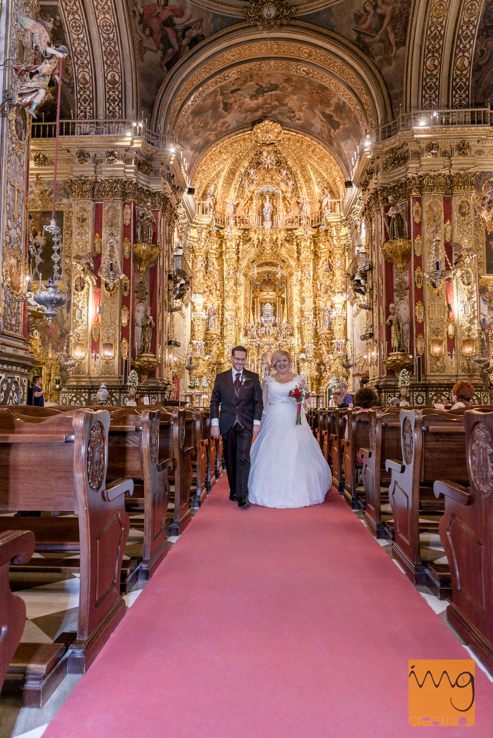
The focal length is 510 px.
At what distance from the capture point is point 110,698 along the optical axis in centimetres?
191

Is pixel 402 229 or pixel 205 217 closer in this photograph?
pixel 402 229

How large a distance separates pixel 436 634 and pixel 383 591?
1.90 ft

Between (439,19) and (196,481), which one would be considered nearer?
(196,481)

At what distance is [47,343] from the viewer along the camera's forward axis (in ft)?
42.7

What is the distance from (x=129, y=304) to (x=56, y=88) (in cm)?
687

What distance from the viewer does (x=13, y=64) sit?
5.56 m

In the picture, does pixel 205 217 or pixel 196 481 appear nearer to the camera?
pixel 196 481

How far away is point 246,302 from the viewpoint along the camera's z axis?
23938mm

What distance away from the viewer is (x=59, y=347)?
13.1 meters

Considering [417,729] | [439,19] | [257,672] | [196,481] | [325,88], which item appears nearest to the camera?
[417,729]

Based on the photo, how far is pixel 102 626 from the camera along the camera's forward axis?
231 cm

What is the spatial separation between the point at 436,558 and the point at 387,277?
1112 cm

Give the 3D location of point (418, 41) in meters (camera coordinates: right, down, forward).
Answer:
(4.58, -8.72, 13.43)

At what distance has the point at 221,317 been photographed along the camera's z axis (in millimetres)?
23062

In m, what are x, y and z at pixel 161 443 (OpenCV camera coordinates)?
(-0.74, 0.66, 4.42)

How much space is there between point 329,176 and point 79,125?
11.7 metres

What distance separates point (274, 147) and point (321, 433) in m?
16.4

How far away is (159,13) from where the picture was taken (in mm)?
14242

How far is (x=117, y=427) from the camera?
3.29 meters

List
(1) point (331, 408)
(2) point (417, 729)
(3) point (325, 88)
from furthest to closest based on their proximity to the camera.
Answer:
(3) point (325, 88) → (1) point (331, 408) → (2) point (417, 729)

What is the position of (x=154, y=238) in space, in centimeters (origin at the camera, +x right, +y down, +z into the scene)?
(-265, -377, 1451)

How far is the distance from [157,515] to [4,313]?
3193 millimetres
